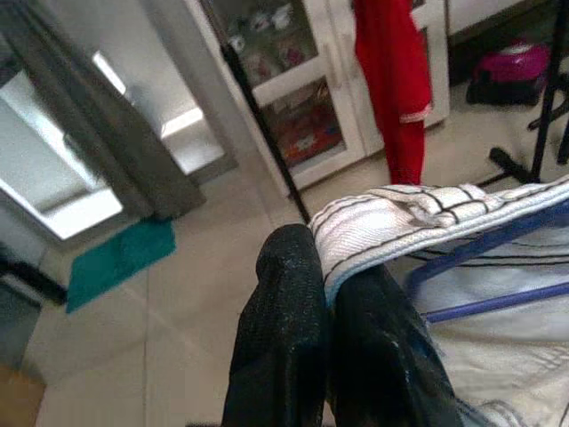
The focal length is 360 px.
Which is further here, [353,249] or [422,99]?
[422,99]

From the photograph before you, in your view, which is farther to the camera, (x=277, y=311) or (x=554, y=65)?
(x=554, y=65)

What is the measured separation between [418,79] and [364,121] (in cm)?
55.0

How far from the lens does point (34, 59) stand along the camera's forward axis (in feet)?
3.541

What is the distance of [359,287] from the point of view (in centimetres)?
6.5

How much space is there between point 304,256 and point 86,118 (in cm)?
136.5

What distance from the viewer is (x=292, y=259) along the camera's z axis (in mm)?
73

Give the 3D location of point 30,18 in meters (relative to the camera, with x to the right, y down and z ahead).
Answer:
(-0.716, -0.548, 1.012)

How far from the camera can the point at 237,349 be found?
0.066m

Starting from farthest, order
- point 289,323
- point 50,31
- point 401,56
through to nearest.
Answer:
point 50,31, point 401,56, point 289,323

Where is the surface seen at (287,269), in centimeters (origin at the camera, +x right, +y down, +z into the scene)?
(0.0, 1.1, 7.0)

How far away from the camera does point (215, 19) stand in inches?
26.42

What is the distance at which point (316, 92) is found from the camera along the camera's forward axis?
120.8 centimetres

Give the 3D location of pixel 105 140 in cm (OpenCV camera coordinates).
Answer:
(-63.8, -26.1, 126.9)

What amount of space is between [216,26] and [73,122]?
2.570 feet

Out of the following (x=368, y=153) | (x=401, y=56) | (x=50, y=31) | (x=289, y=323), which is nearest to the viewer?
(x=289, y=323)

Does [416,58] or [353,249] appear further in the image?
[416,58]

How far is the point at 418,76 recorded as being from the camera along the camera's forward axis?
2.434 feet

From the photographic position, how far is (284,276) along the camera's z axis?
6.9 centimetres

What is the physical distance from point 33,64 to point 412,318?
1373mm

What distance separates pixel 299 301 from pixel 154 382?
119.2 centimetres

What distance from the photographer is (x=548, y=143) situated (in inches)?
45.03
